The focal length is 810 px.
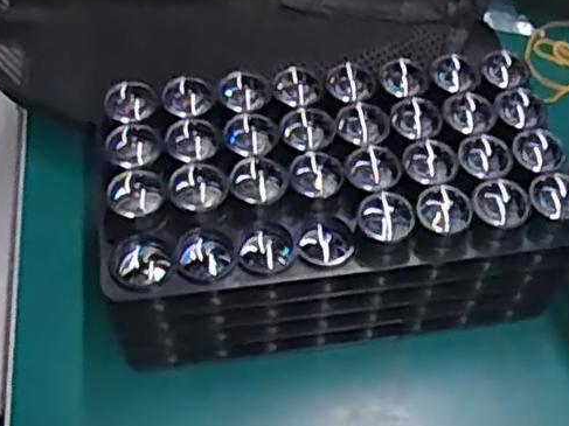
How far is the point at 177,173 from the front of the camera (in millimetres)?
323

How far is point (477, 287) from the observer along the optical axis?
343mm

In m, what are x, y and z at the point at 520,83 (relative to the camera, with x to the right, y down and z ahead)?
(0.103, -0.057, 0.351)

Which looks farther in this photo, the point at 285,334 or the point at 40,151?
the point at 40,151

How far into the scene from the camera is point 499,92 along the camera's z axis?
35.0cm

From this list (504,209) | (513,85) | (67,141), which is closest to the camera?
(504,209)

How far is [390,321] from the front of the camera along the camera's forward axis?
0.364 metres

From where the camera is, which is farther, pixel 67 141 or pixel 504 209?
pixel 67 141

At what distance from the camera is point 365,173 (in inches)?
12.82

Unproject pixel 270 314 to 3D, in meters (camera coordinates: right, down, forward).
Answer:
(-0.006, 0.042, 0.339)

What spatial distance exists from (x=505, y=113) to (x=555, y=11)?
0.191 meters

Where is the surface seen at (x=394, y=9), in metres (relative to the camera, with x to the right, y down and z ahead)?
(0.060, -0.112, 0.442)

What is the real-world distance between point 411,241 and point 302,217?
4.4 cm

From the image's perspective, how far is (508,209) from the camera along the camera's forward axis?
316 mm

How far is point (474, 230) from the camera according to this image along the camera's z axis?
31.5 centimetres

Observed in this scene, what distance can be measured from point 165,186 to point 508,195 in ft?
0.446

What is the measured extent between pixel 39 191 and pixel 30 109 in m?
0.044

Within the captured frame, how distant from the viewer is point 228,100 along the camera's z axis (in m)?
0.344

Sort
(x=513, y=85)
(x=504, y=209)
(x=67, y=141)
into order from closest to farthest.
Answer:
(x=504, y=209), (x=513, y=85), (x=67, y=141)

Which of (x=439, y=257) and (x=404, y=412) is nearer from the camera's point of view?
(x=439, y=257)

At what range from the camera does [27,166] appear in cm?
41.9

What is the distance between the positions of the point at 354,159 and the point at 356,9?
0.147m
